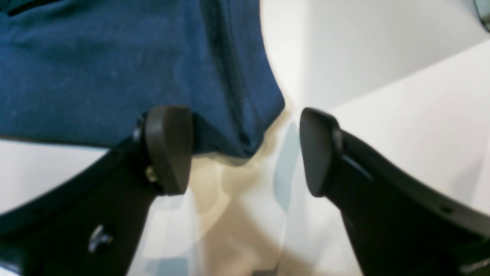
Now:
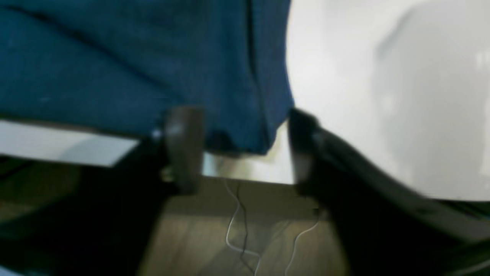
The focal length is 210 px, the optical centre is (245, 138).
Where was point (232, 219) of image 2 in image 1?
out of view
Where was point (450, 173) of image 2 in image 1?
out of view
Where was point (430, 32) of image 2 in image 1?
out of view
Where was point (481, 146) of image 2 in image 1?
out of view
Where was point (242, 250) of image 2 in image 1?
out of view
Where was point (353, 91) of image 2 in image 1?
out of view
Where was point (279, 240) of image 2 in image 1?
out of view
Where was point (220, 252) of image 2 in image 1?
out of view
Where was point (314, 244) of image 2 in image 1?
out of view
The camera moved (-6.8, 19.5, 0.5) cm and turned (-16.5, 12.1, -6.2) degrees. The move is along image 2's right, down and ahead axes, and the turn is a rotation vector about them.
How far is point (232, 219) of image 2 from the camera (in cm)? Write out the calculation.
Same point in image 1: out of view, so can't triangulate
Depth by eye ≈ 93.1 cm
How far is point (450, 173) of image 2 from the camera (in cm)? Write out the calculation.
Same point in image 1: out of view, so can't triangulate
Depth by eye ≈ 20.1 cm
